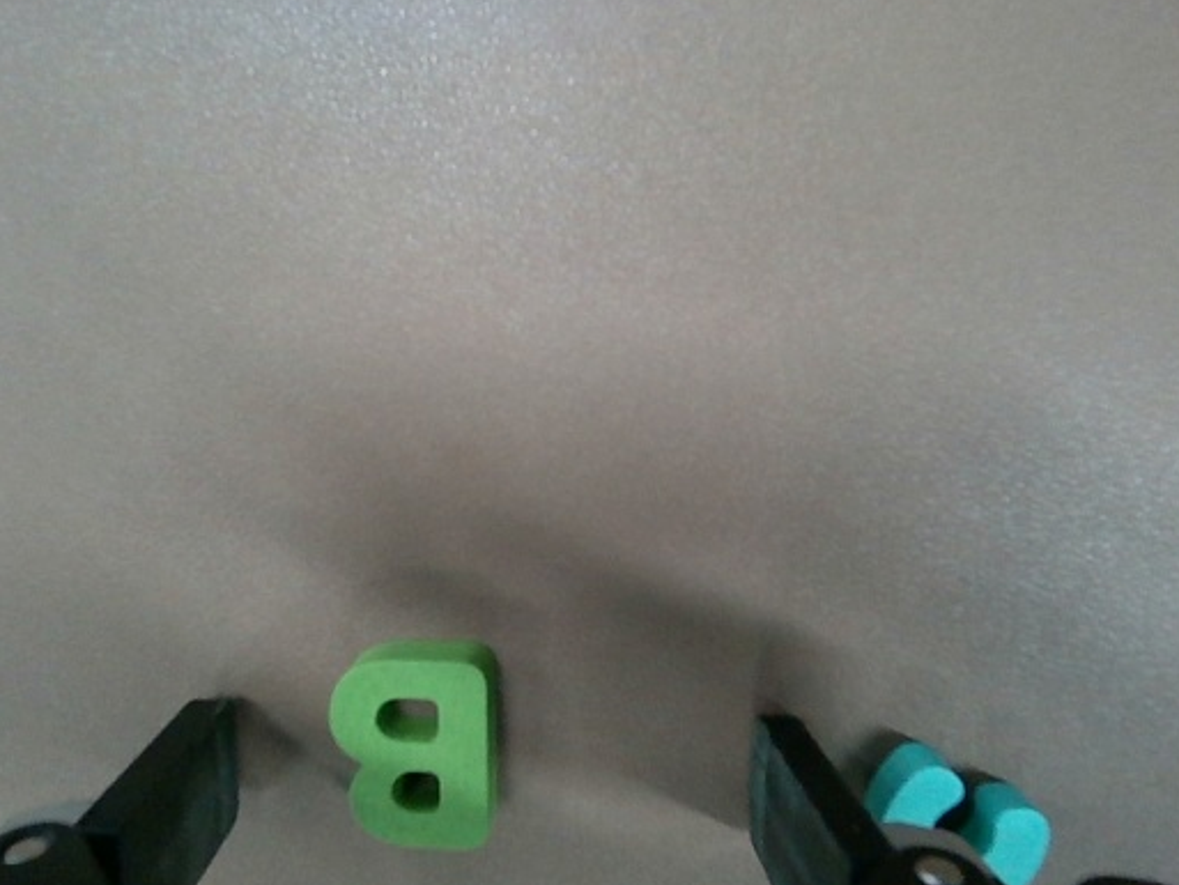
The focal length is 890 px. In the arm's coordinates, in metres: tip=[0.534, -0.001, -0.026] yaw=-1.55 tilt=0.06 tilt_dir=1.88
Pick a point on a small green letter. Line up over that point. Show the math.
Small green letter: at (412, 713)
Going straight down, the gripper lands at: (498, 751)
Offset right in the picture ≈ -0.011 m
Offset up in the picture ≈ 0.017 m
Picture right, in the arm's axes = (cos(yaw), sin(yaw)) = (cos(-1.55), sin(-1.55)) = (0.021, -1.000)
Picture up, in the arm's axes = (-sin(yaw), cos(yaw)) = (1.000, 0.021)
Move = offset right × picture right + offset up × picture up = -0.011 × (0.021, -1.000) + 0.017 × (1.000, 0.021) = (0.017, 0.011) m
Target = tip + move = (0.534, -0.001) + (0.017, 0.011) = (0.551, 0.010) m
Distance to move = √(0.017² + 0.011²) = 0.02025 m
Lined up to begin with (within 0.02 m)? 0.02025 ≥ 0.02, so no
